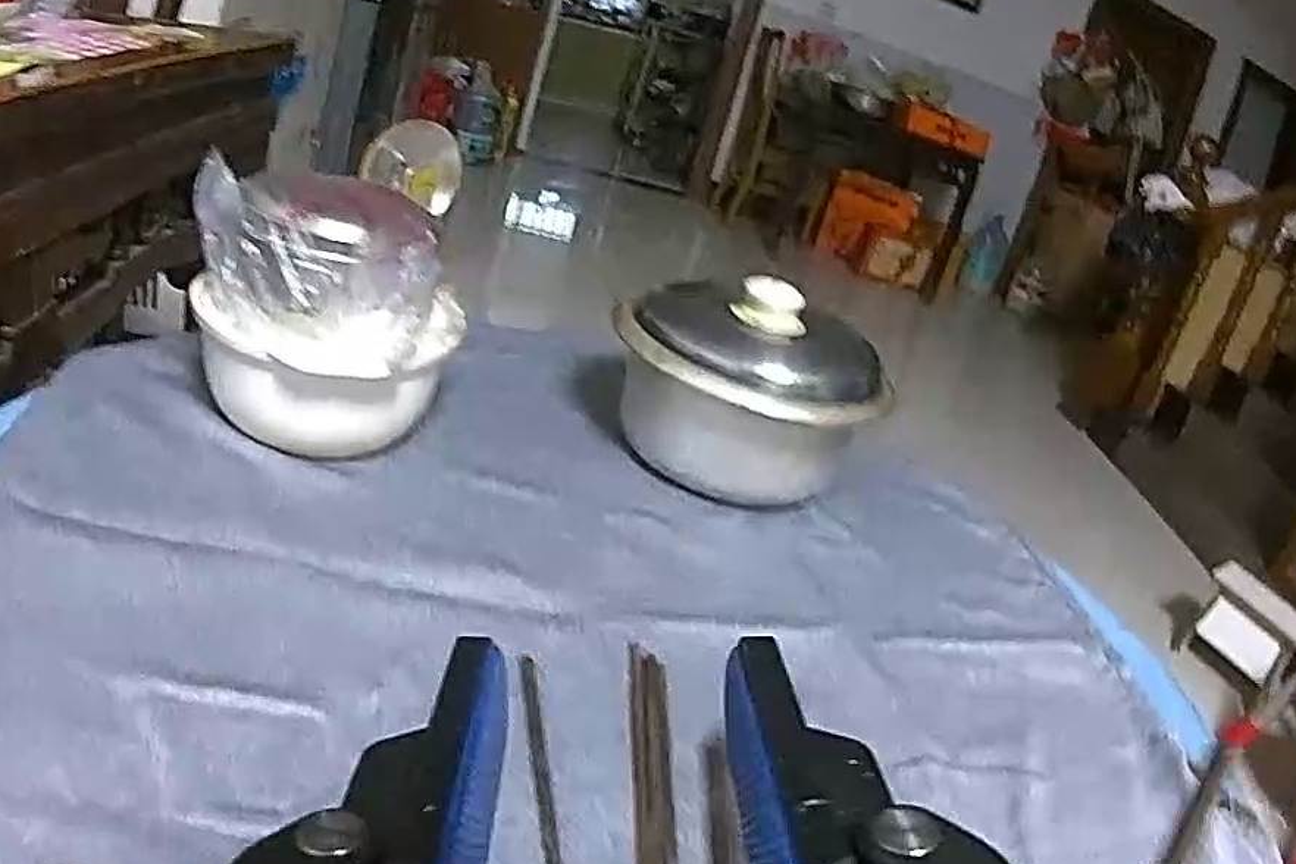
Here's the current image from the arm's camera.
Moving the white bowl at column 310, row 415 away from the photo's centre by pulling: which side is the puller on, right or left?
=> left
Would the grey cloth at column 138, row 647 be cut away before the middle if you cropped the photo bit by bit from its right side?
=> no
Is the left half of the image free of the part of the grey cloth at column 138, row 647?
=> no
